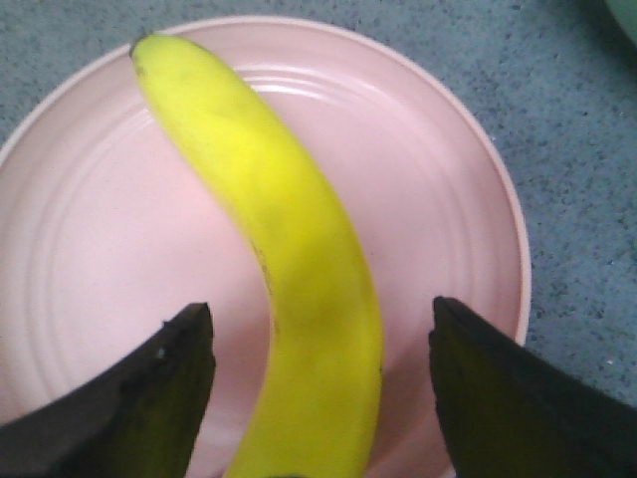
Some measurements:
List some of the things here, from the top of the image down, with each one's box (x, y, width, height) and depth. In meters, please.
- pink plate: [0, 17, 531, 461]; 0.198 m
- yellow banana: [131, 34, 251, 444]; 0.140 m

